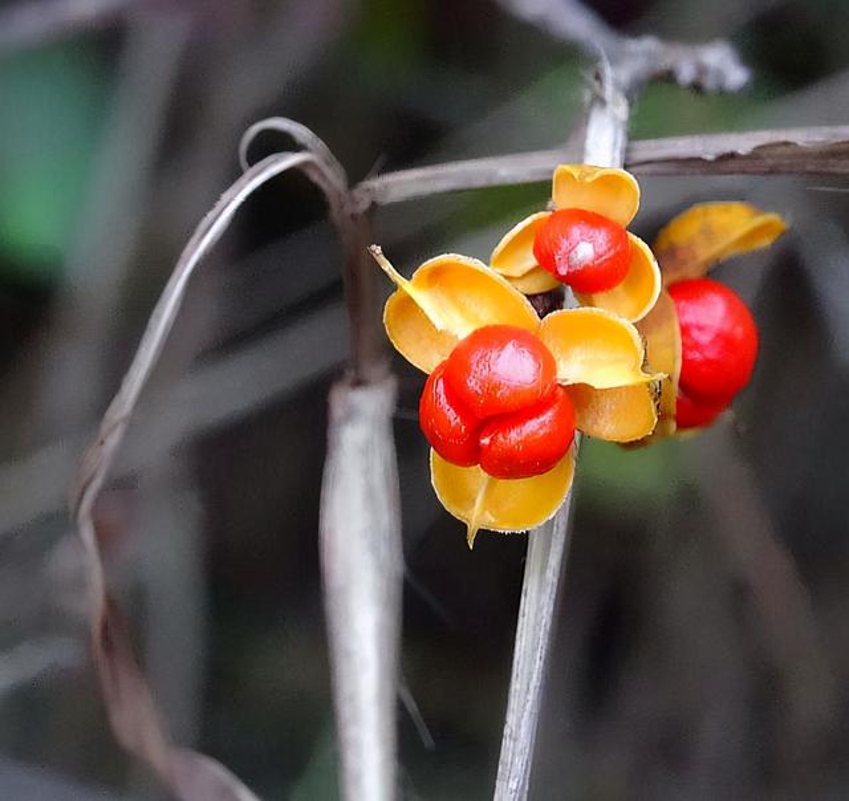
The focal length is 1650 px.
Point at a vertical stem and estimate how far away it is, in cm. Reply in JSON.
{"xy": [362, 539], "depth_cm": 9.2}
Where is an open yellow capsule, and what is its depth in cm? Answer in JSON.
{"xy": [576, 357], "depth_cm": 7.6}
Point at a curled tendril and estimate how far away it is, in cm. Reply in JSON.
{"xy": [297, 138], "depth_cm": 8.6}
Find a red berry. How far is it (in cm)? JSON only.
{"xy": [714, 340], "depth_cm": 8.4}
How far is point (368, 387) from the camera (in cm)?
9.5
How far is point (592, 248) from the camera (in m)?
0.075
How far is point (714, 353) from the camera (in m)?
0.084
